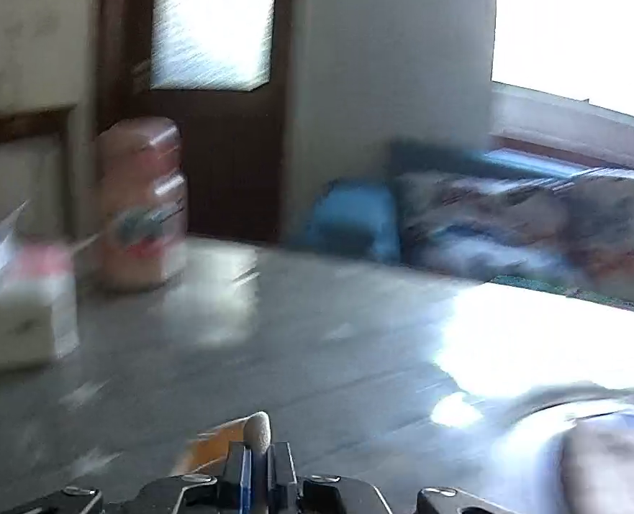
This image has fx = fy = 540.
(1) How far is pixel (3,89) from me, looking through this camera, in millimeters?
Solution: 2050
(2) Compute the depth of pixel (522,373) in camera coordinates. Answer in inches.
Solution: 15.8
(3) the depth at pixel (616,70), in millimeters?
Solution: 2428
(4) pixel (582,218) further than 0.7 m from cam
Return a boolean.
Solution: True
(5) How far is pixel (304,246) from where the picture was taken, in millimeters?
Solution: 1218
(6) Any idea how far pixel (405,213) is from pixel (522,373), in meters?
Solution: 1.399
